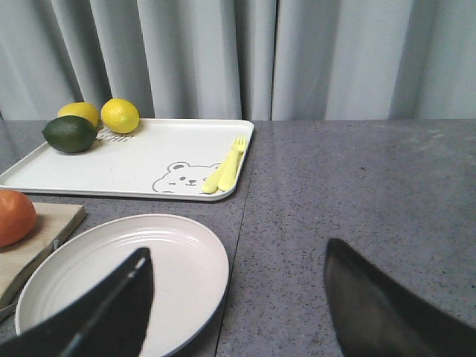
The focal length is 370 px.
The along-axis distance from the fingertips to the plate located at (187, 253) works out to 0.256 m.
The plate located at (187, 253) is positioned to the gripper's left.
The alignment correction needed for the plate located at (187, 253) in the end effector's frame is 0.059 m to the left and 0.162 m down.
